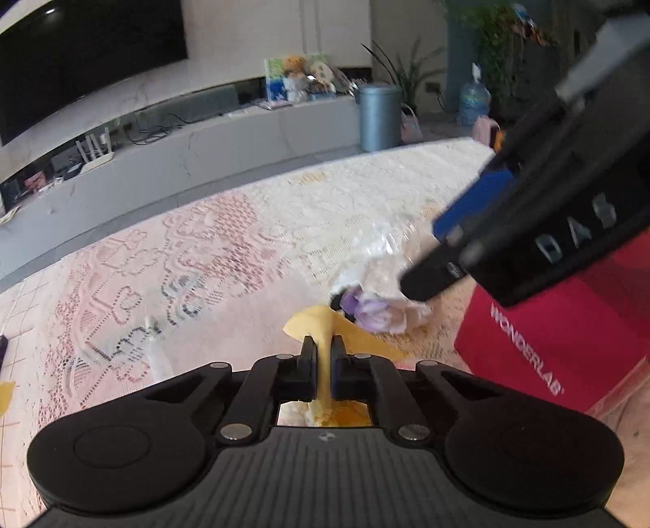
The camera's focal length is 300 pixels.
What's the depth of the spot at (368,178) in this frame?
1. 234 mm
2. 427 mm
2. 427 mm
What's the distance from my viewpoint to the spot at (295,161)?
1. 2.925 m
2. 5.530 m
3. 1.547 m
3. 1.547 m
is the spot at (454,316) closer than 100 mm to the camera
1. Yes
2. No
2. No
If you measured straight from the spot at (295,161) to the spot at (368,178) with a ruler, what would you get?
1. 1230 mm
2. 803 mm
1. 1230 mm
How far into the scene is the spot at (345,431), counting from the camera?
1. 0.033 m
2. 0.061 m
2. 0.061 m
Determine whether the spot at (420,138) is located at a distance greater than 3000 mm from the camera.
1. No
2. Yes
1. No
